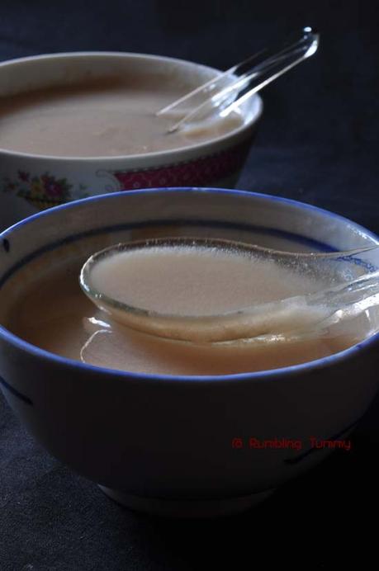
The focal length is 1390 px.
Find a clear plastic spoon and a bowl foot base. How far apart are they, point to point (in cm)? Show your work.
Clear plastic spoon: at (243, 80), depth ≈ 54.4 cm
Bowl foot base: at (187, 504), depth ≈ 37.3 cm
Gap across the image ≈ 14.1 cm
Depth gap = 54.4 − 37.3 = 17.1 cm
Total distance = √(gap across the image² + depth gap²) = √(14.1² + 17.1²) = 22.2 cm
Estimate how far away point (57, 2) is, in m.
0.741
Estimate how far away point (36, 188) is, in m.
0.474
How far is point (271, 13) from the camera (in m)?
0.713
